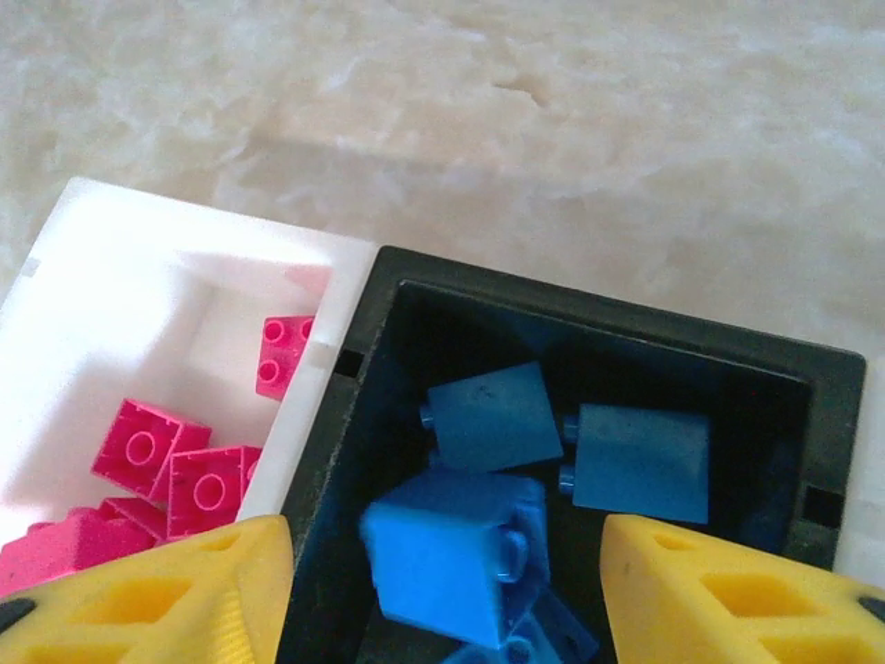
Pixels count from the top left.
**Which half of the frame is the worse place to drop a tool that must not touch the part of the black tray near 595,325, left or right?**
Right.

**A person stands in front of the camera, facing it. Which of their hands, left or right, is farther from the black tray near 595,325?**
Right.

